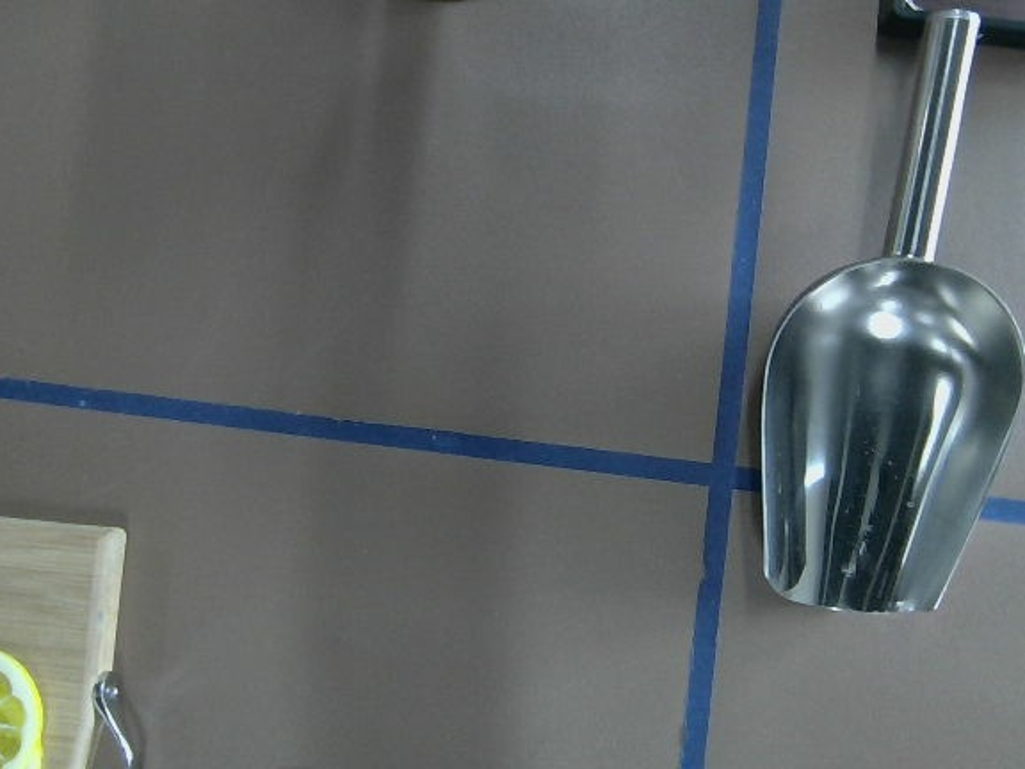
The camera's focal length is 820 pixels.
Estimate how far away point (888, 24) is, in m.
0.364
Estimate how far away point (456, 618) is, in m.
0.362
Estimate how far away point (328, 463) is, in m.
0.370
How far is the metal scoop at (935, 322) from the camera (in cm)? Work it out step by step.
True size ≈ 8.1 cm
Edge pixels: (813, 286), (1021, 348)
Size in the image = √((1021 - 813)² + (348 - 286)²) = 217 px
Distance from the camera = focal length × true size / size in the image = 820 × 8.1 / 217 = 30.6 cm
